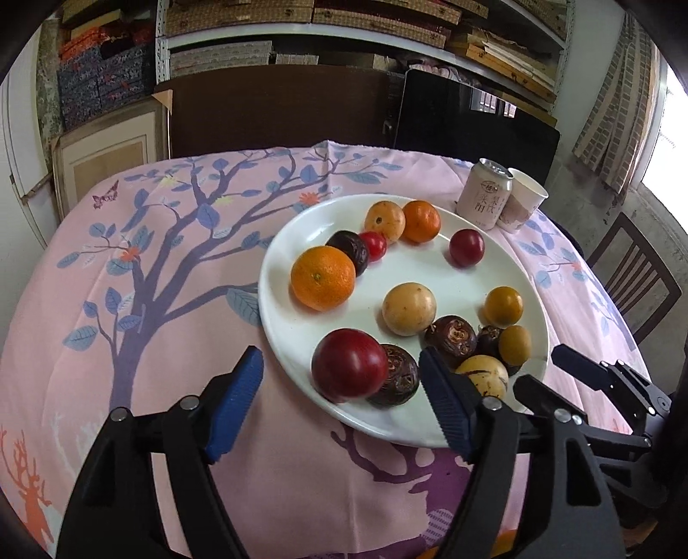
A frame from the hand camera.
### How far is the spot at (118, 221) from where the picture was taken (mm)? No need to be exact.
256

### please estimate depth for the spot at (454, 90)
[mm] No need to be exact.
744

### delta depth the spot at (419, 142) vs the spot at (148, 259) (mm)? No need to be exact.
680

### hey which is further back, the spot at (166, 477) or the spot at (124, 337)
spot at (124, 337)

